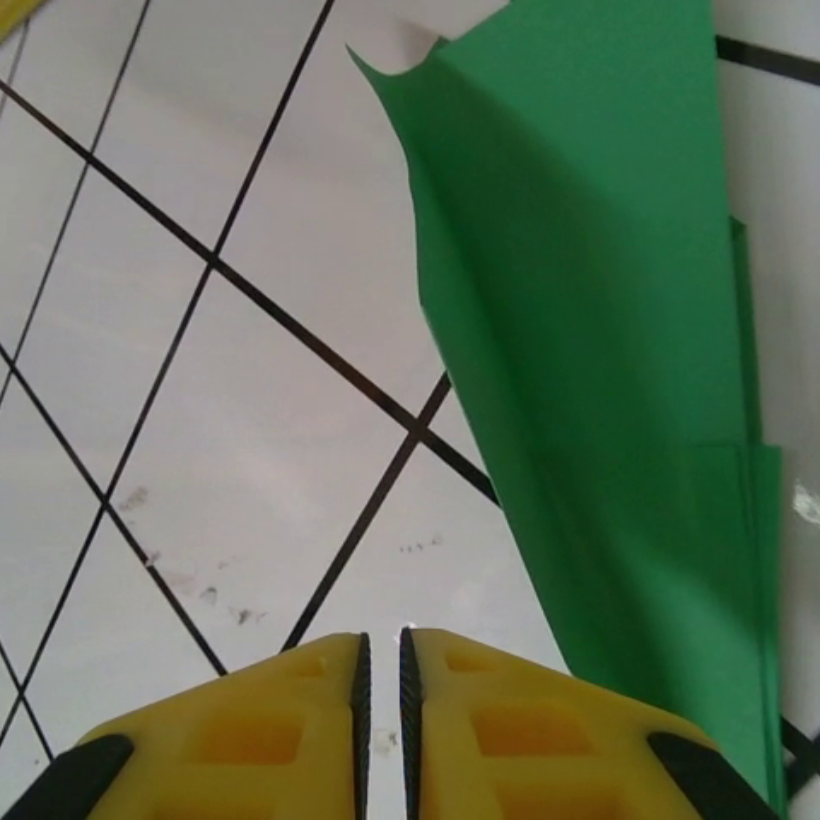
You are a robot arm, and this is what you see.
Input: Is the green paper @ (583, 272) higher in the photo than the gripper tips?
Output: yes
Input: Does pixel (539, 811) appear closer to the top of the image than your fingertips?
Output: no
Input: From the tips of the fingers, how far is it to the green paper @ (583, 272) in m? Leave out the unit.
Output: 0.093
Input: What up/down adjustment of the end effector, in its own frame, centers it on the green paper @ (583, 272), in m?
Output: 0.036 up
